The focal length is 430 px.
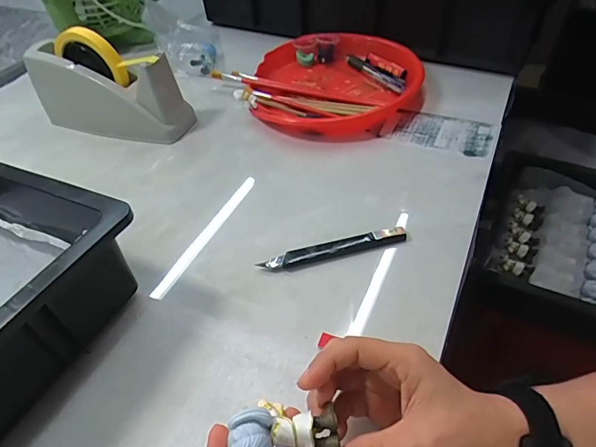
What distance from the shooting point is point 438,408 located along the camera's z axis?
24.7cm

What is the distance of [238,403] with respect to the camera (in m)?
0.31

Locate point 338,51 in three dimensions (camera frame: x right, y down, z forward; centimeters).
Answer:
(6.5, -27.3, 67.8)

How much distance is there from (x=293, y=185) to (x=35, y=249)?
0.27m

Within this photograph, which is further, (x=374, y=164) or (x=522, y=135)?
(x=522, y=135)

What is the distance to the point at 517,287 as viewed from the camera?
0.58m

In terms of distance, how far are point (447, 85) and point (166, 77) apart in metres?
0.39

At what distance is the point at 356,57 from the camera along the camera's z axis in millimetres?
672

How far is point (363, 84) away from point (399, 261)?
333 millimetres

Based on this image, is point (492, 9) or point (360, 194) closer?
point (360, 194)

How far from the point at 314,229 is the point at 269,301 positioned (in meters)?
0.10

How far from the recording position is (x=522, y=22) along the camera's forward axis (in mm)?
600

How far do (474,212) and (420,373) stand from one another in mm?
232

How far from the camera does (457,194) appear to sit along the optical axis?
46.0cm

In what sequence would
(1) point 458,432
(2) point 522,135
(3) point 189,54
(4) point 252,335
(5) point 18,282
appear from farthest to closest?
(2) point 522,135 → (3) point 189,54 → (5) point 18,282 → (4) point 252,335 → (1) point 458,432

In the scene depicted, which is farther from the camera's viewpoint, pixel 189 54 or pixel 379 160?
pixel 189 54

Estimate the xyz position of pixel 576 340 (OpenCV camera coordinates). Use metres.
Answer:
(0.365, 0.153, 0.557)

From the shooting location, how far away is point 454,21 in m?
0.62

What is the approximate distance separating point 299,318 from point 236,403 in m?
0.09

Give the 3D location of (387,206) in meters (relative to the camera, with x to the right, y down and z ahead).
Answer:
(0.095, -0.018, 0.452)

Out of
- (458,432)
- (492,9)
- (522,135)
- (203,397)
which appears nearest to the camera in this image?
(458,432)

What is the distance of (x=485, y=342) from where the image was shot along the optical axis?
0.60 meters

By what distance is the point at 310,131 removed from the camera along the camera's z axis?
53.8cm
